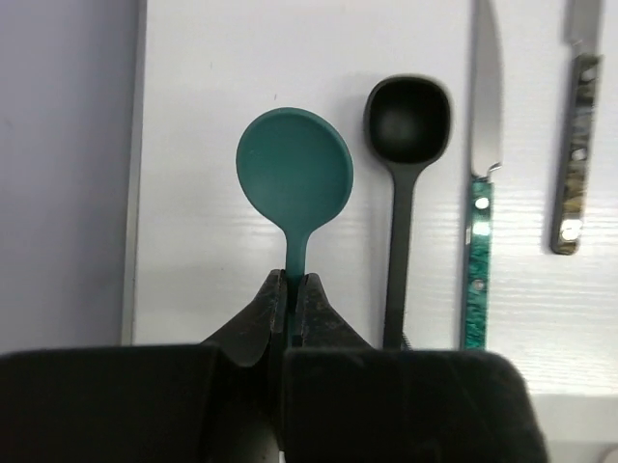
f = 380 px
Please report the distance between the lens and point 179,198.
[A] 46.7 cm
[B] 21.5 cm
[B] 21.5 cm
Determine whether point 337,332 or point 380,206 is closer to the camera.
[A] point 337,332
[B] point 380,206
[A] point 337,332
How far is it from point 337,332 over to point 142,169?
[A] 17.5 cm
[B] 29.2 cm
[C] 10.5 cm
[D] 48.8 cm
[A] 17.5 cm
Which is more close to camera, point 288,118 or point 135,81?
[A] point 135,81
[B] point 288,118
[B] point 288,118
Estimate depth: point 418,277.
[A] 7.2 cm
[B] 12.5 cm
[C] 21.6 cm
[C] 21.6 cm
